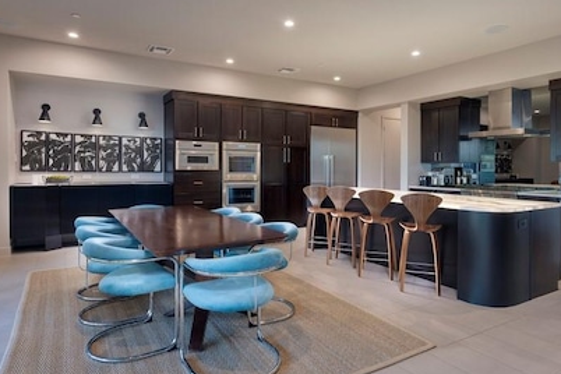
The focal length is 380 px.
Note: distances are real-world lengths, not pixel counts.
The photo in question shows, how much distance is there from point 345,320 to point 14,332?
2.36m

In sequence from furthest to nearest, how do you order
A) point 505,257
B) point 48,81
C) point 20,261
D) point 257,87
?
1. point 257,87
2. point 48,81
3. point 20,261
4. point 505,257

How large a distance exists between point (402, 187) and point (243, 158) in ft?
9.85

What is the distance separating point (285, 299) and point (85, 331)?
155cm

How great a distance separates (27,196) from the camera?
5.18 metres

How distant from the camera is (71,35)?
15.9ft

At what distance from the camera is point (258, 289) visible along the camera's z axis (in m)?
2.33

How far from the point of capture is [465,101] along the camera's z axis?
6.35 m

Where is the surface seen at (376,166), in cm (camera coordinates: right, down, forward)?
(207, -44, 806)

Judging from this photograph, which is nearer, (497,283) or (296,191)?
(497,283)

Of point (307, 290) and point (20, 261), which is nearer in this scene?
point (307, 290)

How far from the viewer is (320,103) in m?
7.35

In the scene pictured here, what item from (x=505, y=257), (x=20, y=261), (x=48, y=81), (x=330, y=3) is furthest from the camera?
(x=48, y=81)

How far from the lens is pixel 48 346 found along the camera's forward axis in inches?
100

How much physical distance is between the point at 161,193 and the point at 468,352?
187 inches

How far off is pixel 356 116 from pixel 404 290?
4.88m

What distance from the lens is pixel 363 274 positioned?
4.22m

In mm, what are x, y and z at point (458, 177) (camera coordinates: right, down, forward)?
(3241, -172, 6766)

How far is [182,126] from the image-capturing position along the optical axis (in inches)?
236

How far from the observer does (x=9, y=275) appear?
414cm

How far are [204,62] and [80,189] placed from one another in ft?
8.60

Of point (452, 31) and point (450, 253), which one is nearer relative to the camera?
point (450, 253)

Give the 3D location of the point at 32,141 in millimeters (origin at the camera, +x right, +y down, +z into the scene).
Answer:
(-3581, -668, 5619)
